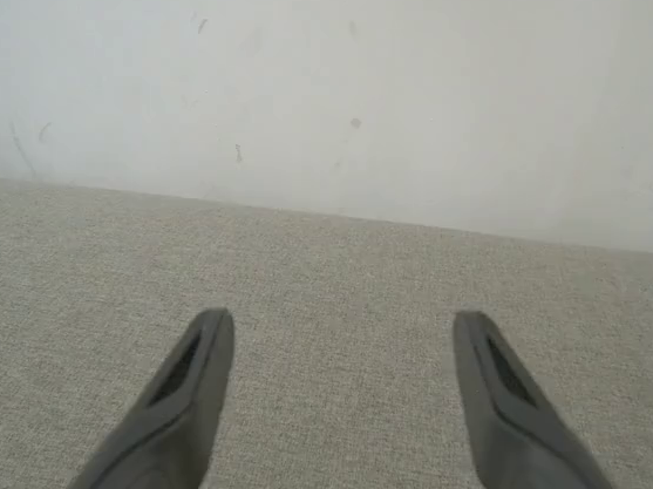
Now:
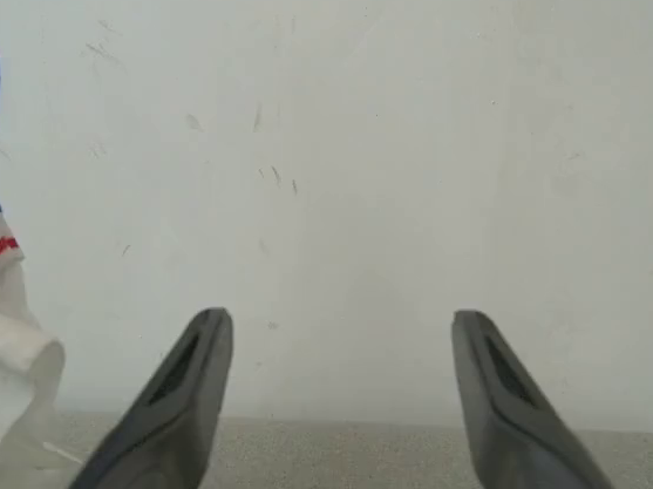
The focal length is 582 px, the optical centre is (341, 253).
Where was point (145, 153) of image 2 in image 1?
out of view
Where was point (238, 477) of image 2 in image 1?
[320, 263]
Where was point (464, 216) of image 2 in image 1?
[592, 8]
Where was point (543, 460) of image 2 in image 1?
on the gripper
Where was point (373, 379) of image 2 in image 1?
[455, 190]
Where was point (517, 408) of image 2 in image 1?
on the gripper
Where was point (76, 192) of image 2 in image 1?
out of view
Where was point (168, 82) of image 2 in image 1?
out of view
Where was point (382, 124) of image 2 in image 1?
out of view
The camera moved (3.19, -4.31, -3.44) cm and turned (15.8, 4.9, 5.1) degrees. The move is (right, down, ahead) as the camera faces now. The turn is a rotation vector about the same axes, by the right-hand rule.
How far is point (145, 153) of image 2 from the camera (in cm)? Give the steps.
Match in image 1: out of view, so can't triangulate
Depth by eye ≈ 56.8 cm
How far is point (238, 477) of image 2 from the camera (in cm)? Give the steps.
Match in image 1: (320, 263)
Lens distortion: small
With the camera's turn undone = (320, 263) rotated by (-15.8, -4.9, -5.1) degrees = (276, 433)
Parallax in y = 433 - 477 = -44 px
Pixels from centre = 433 - 253 = 180 px
Depth = (focal length * move down - pixels from centre * move ahead) / parallax = (582 * (-4.31) - 180 * (-3.44)) / (-44) = (-2508.42 - (-619.2)) / (-44) = -1889.22 / (-44) = 42.9 cm
